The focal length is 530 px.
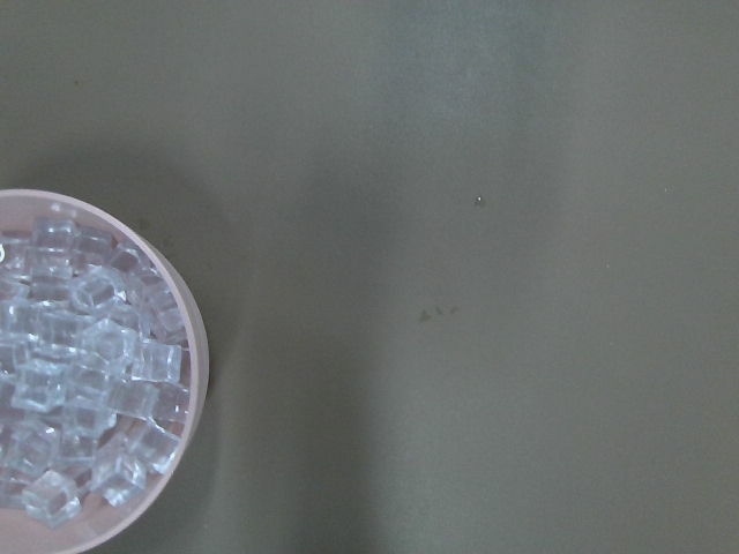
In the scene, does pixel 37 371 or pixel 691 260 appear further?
pixel 691 260

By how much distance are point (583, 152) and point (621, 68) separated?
6.4cm

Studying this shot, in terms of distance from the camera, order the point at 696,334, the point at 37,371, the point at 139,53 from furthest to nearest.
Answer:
the point at 139,53 > the point at 696,334 > the point at 37,371

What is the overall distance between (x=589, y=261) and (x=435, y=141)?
0.440 feet

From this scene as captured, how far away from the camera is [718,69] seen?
0.365 m

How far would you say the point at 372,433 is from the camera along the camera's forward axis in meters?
0.369

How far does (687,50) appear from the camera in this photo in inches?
14.42

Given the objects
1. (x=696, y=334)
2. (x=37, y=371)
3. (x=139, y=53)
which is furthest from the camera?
(x=139, y=53)

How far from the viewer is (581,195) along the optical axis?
367 mm

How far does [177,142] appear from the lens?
1.255 ft

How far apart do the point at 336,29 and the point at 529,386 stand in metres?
0.284

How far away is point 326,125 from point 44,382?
240 mm

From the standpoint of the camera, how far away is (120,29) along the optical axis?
387 mm

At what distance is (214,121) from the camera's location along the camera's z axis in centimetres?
38.2

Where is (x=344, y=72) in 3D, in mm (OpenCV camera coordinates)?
(-19, -144, 378)

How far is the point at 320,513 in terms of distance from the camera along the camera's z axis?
1.212ft

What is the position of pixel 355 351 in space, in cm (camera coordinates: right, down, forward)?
(-1.1, 5.3, 37.1)

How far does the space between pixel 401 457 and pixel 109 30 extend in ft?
1.218

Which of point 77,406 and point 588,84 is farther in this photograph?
point 588,84

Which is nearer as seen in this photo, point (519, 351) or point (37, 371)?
point (37, 371)

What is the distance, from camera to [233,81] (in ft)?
1.253

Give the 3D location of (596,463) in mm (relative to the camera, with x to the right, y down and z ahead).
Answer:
(153, 128, 361)

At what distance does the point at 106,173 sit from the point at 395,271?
220mm
